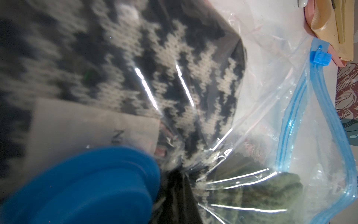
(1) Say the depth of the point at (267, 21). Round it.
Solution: 7 inches.
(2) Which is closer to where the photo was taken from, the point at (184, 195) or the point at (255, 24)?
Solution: The point at (184, 195).
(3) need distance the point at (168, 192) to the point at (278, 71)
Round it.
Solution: 9 inches.
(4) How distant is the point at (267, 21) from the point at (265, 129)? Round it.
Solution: 5 inches.
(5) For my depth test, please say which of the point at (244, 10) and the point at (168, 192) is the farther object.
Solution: The point at (244, 10).
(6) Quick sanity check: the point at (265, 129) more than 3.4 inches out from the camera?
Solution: Yes.
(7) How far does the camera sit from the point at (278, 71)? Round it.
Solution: 8 inches.
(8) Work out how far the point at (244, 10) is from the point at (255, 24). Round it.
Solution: 1 inch.
